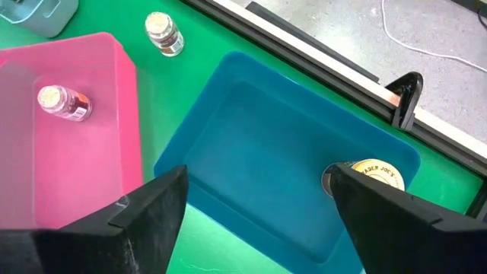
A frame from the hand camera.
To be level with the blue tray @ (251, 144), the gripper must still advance 22.8 centimeters.
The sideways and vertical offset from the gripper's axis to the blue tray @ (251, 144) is 0.2 centimeters to the right and 8.0 centimeters down.
